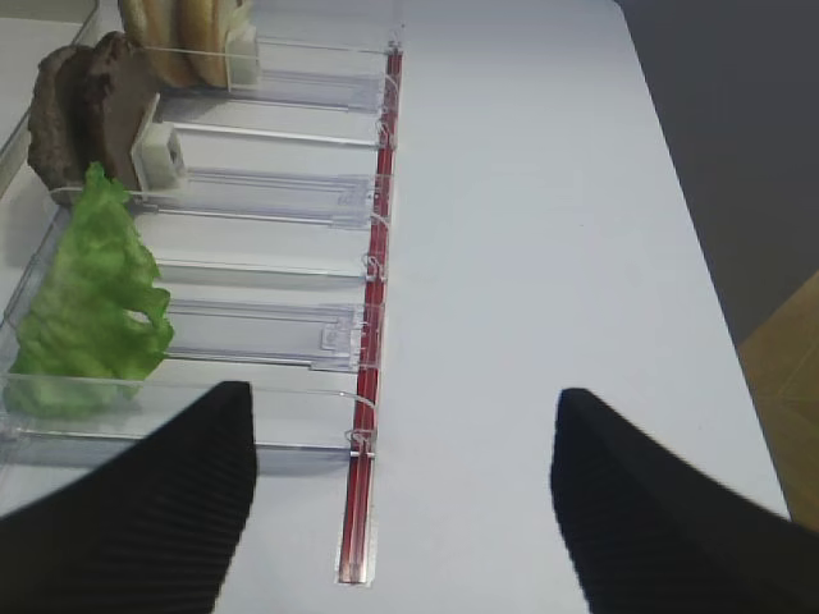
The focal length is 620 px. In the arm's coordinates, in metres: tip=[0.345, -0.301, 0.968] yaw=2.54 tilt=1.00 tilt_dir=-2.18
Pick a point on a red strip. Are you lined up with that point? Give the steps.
Red strip: at (356, 517)
Spot straight below the gripper: (404, 590)
Gap right in the image ≈ -0.021 m
Gap up in the image ≈ 0.029 m
Image right, in the arm's axes = (cos(yaw), sin(yaw)) = (cos(2.54), sin(2.54)) = (-0.824, 0.566)
Image up, in the arm's axes = (-sin(yaw), cos(yaw)) = (-0.566, -0.824)
Move = gap right · image right + gap up · image up = -0.021 · (-0.824, 0.566) + 0.029 · (-0.566, -0.824) = (0.001, -0.036) m
Target = tip + move = (0.345, -0.301) + (0.001, -0.036) = (0.346, -0.337) m
Distance to move = √(0.001² + (-0.036)²) = 0.036 m
Lined up (within 0.02 m)? 0.036 ≥ 0.02, so no
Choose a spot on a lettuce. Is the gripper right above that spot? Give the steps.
Lettuce: at (95, 322)
Spot straight below the gripper: (404, 590)
Gap right in the image ≈ -0.133 m
Gap up in the image ≈ 0.095 m
Image right, in the arm's axes = (cos(yaw), sin(yaw)) = (cos(2.54), sin(2.54)) = (-0.824, 0.566)
Image up, in the arm's axes = (-sin(yaw), cos(yaw)) = (-0.566, -0.824)
Move = gap right · image right + gap up · image up = -0.133 · (-0.824, 0.566) + 0.095 · (-0.566, -0.824) = (0.056, -0.154) m
Target = tip + move = (0.345, -0.301) + (0.056, -0.154) = (0.401, -0.455) m
Distance to move = √(0.056² + (-0.154)²) = 0.164 m
Lined up (within 0.02 m)? 0.164 ≥ 0.02, so no
